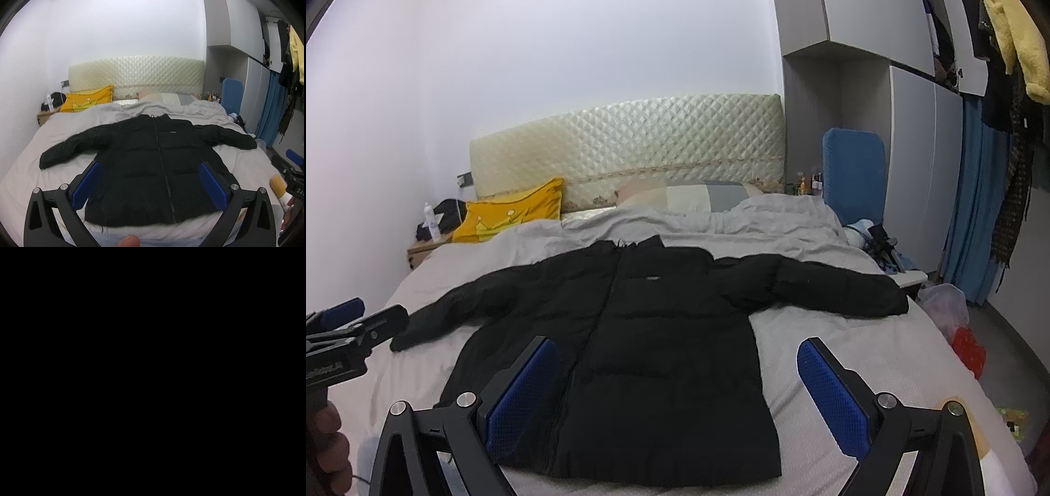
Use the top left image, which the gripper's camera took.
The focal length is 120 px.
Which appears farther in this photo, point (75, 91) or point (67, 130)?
point (75, 91)

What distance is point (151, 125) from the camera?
28.10 inches

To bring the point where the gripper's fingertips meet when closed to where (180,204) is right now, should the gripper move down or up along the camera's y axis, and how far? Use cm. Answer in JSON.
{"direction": "down", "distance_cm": 18.8}

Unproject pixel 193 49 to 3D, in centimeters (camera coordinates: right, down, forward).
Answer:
(56.0, -101.1, 121.6)

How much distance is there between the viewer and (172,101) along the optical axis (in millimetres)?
1093

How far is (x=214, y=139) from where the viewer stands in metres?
0.59

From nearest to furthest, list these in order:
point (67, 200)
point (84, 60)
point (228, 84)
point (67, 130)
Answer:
point (67, 200) → point (67, 130) → point (228, 84) → point (84, 60)

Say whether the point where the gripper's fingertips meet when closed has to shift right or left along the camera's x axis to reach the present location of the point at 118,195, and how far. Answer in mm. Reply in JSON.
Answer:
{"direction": "left", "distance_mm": 99}

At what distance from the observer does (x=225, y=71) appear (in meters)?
1.32

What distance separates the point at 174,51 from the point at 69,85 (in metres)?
1.38

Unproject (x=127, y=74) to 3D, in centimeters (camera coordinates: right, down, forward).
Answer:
(-26.7, -60.4, 123.1)

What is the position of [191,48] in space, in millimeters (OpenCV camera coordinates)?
(534, -1013, 1211)

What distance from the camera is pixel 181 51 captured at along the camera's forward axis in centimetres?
121.7

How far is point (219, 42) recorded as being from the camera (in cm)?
89.5

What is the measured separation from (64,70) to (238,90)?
7.239 ft

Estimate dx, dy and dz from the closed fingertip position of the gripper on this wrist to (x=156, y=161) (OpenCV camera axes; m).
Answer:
(0.023, 0.100, 0.326)

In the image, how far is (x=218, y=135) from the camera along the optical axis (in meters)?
0.60

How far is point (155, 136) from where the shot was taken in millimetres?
626

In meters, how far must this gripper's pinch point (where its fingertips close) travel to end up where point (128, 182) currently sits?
0.28

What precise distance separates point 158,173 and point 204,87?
142.3 cm

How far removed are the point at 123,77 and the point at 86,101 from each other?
0.49 m

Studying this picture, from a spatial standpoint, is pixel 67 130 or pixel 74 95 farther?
pixel 74 95

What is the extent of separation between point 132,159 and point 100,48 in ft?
4.44

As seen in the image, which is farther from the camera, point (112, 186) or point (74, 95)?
point (74, 95)

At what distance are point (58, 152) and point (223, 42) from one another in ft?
5.43

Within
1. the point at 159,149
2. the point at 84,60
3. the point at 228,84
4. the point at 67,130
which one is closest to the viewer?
the point at 159,149
